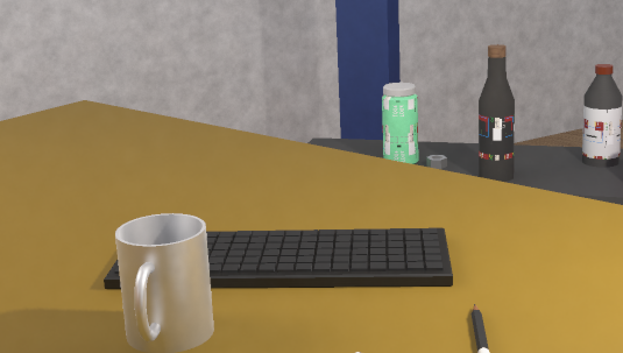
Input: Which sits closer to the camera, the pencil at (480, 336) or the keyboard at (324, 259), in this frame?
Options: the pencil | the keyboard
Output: the pencil
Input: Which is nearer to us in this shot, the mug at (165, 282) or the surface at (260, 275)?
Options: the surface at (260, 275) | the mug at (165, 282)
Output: the mug at (165, 282)
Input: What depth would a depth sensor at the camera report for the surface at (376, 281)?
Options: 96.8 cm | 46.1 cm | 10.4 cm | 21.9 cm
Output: 96.8 cm
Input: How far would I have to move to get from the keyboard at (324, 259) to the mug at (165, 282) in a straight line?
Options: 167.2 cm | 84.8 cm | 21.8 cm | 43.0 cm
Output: 21.8 cm
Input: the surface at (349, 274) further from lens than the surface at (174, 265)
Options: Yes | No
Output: Yes
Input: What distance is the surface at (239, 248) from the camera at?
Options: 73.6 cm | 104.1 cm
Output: 104.1 cm
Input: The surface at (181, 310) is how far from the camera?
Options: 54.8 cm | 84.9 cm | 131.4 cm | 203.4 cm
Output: 84.9 cm
